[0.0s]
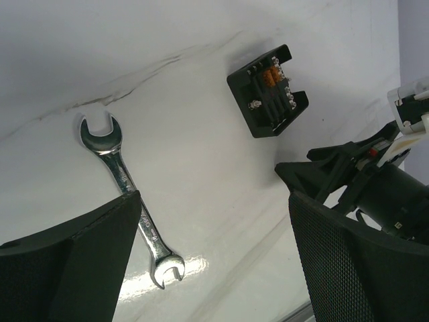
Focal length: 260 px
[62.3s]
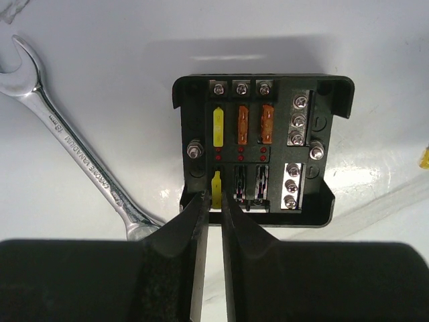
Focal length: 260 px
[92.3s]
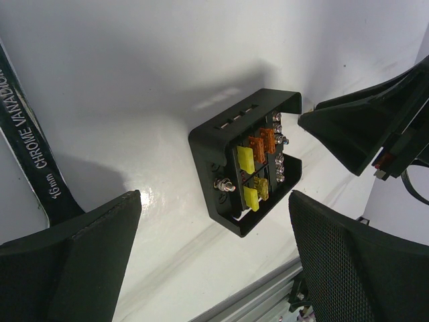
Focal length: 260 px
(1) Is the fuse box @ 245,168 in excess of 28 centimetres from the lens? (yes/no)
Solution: no
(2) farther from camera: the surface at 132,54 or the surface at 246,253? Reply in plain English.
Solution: Of the surface at 132,54 and the surface at 246,253, the one sitting further away is the surface at 246,253.
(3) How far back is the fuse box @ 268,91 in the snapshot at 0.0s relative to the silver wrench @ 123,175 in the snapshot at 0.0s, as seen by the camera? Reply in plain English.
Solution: The offset in depth of the fuse box @ 268,91 in the snapshot at 0.0s relative to the silver wrench @ 123,175 in the snapshot at 0.0s is 8.1 centimetres.
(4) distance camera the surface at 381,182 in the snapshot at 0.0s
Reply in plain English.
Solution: The distance between the lens and the surface at 381,182 in the snapshot at 0.0s is 24.8 centimetres.
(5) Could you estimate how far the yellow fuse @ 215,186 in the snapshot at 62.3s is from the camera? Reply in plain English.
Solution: The yellow fuse @ 215,186 in the snapshot at 62.3s sits 15.4 centimetres from the camera.
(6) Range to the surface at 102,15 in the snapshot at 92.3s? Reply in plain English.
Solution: The depth at the surface at 102,15 in the snapshot at 92.3s is 11.9 centimetres.
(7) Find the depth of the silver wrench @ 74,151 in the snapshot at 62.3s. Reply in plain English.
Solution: Measured from the camera, the silver wrench @ 74,151 in the snapshot at 62.3s is 17.6 centimetres away.
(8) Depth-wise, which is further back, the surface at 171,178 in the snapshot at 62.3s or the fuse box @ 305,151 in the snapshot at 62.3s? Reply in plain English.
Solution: As for the surface at 171,178 in the snapshot at 62.3s and the fuse box @ 305,151 in the snapshot at 62.3s, the farther away is the surface at 171,178 in the snapshot at 62.3s.
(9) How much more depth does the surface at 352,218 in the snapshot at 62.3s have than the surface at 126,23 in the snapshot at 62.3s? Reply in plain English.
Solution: From the camera, the surface at 352,218 in the snapshot at 62.3s is more distant than the surface at 126,23 in the snapshot at 62.3s by 4.0 centimetres.
